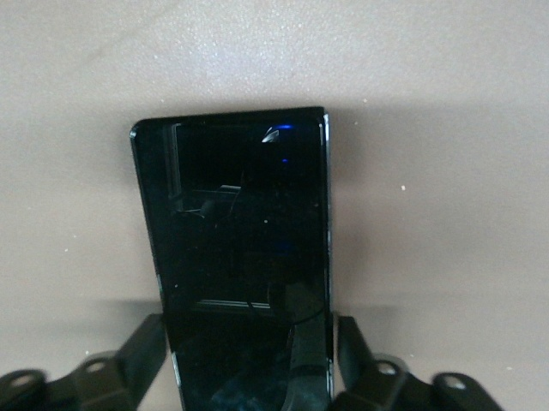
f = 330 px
Prompt: does the point at (467, 321) sit closer to the lens than the point at (227, 162) does
(Y/N)
Response: N

Prompt: Compute the norm of the vector from the point at (179, 24) to the point at (482, 235).
Response: 14.1 cm

Prompt: How far off is the point at (482, 235) from whoever took this picture?
Response: 13.4 cm

Prompt: How far back is the point at (30, 270) relative to the point at (197, 163), as seen by the camera?
Response: 2.8 cm

Prompt: If I'm looking through this camera, how far away is the point at (214, 276)?
Response: 13.3 cm

Prompt: Compute the depth of the point at (179, 24) in camera coordinates.
Response: 11.5 cm

Prompt: Taking depth into account, what's the distance between the point at (467, 321) and the point at (227, 162)?
Response: 12.7 cm

